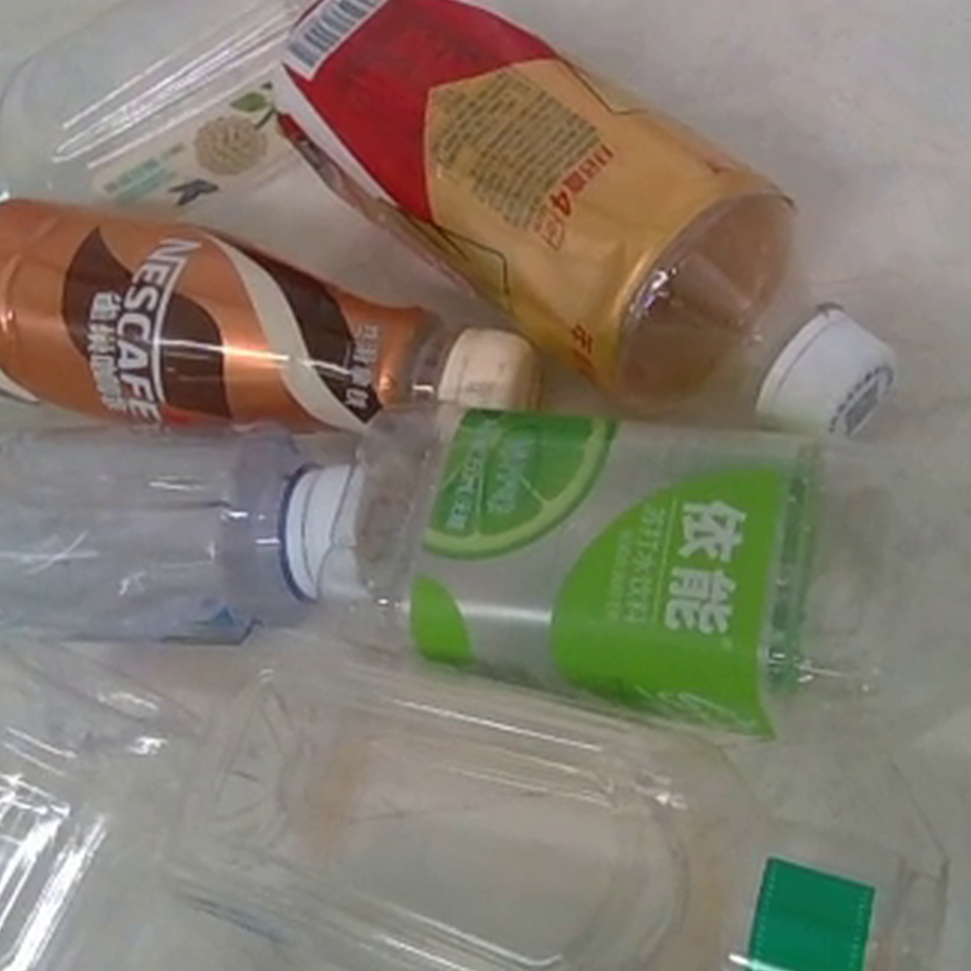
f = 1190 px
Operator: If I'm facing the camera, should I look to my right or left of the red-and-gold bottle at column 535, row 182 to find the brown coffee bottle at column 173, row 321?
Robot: right
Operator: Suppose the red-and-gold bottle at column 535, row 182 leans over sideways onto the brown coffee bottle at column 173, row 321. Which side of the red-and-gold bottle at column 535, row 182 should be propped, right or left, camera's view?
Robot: left
